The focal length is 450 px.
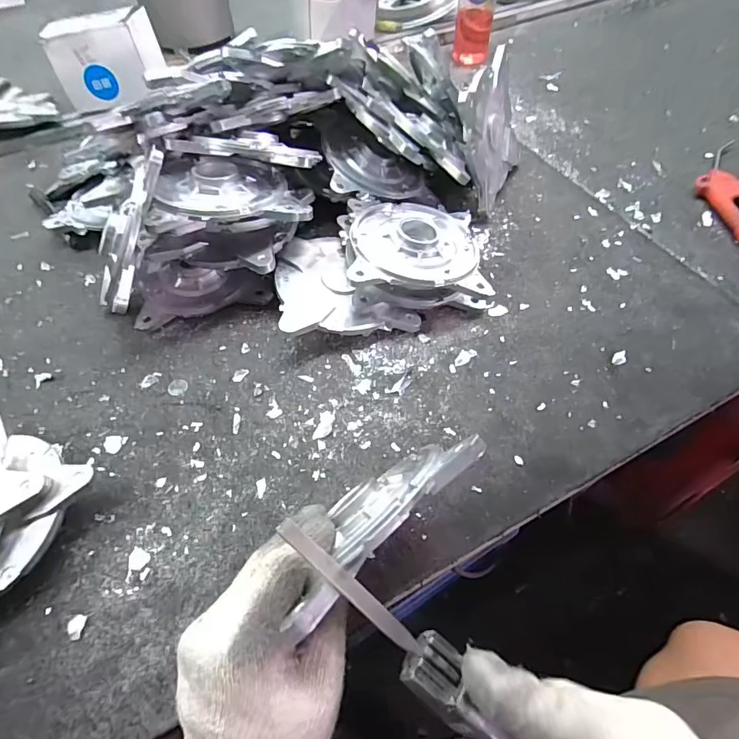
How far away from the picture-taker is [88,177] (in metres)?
0.563

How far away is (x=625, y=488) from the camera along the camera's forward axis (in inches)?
34.99

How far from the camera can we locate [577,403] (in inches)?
16.74

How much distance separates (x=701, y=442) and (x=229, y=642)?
0.807 m

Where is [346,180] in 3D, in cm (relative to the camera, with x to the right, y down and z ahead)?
(-2.6, -21.8, 51.9)

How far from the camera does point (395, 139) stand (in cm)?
48.7

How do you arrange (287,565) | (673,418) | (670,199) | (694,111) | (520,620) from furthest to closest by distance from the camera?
(520,620), (694,111), (670,199), (673,418), (287,565)

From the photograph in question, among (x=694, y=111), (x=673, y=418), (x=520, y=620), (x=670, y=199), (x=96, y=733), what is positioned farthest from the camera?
(x=520, y=620)

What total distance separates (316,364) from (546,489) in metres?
0.243

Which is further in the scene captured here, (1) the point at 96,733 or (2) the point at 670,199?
(2) the point at 670,199

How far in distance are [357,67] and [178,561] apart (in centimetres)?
56.4

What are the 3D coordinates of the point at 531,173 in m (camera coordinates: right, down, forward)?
(0.221, -0.267, 0.612)

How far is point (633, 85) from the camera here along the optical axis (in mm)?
723

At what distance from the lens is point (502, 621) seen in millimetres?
916

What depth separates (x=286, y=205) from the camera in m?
0.448

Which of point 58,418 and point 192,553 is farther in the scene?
point 58,418

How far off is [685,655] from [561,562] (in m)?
0.479

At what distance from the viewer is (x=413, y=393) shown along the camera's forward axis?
0.437 meters

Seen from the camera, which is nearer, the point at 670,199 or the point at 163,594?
the point at 163,594

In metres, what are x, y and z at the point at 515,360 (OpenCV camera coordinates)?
(0.147, -0.010, 0.455)

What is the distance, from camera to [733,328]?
18.02 inches

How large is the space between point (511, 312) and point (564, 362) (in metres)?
0.079

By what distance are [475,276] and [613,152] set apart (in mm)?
362
